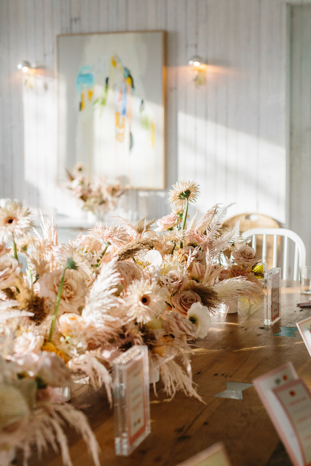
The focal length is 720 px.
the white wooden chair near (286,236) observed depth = 445.9 cm
